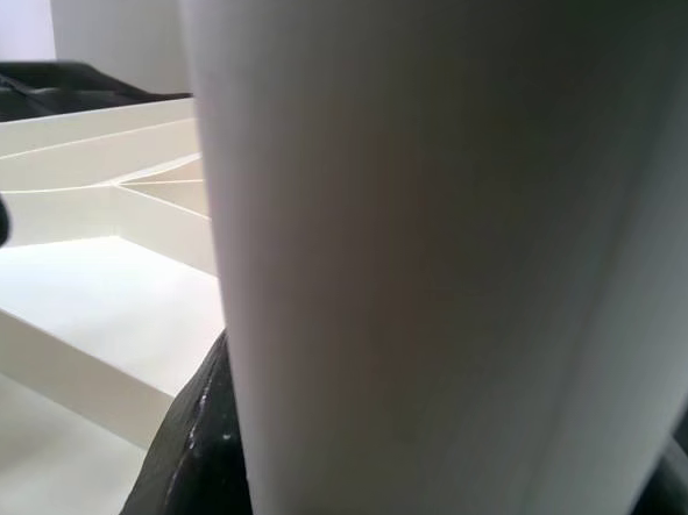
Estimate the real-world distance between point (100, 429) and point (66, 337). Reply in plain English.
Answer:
I'd say 0.056m.
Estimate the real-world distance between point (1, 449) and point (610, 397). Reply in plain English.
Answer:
I'd say 0.170m.
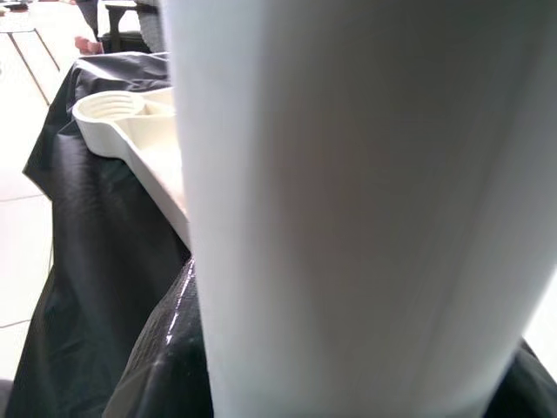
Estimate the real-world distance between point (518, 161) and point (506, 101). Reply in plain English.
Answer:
I'd say 0.008m.
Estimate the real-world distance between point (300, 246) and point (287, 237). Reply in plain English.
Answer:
I'd say 0.002m.
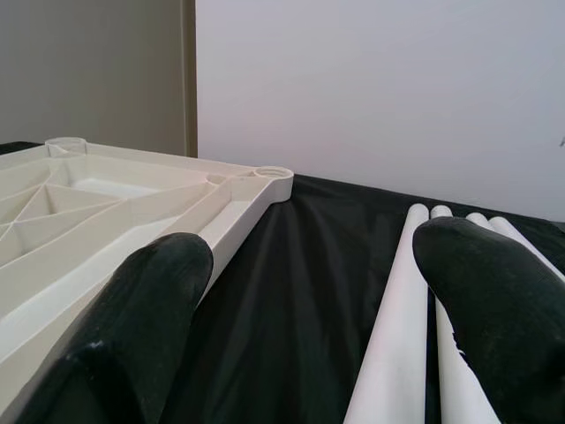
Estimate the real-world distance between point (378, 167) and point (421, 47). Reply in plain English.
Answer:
I'd say 0.164m.
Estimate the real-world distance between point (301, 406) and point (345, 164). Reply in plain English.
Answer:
I'd say 0.381m.
